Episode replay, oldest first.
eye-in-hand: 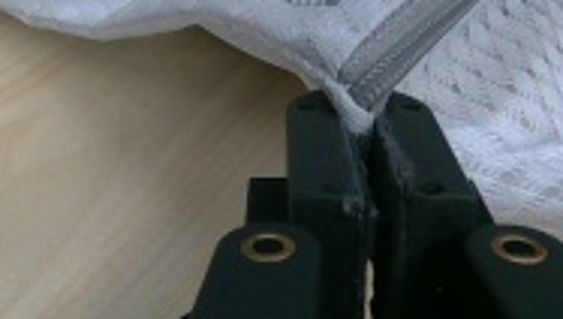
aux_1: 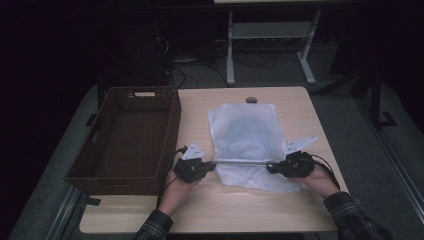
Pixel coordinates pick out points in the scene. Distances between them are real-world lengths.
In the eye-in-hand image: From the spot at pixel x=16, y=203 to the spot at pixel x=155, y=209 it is 3 cm.
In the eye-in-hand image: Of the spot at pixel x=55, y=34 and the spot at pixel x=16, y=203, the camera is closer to the spot at pixel x=16, y=203.
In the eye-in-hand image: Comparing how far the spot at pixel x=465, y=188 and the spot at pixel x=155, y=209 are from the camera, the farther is the spot at pixel x=155, y=209.
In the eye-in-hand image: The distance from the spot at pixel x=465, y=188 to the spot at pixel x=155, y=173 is 10 cm.
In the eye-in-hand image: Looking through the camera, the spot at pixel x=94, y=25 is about 16 cm away.
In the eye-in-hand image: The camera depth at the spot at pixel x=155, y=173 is 16 cm.
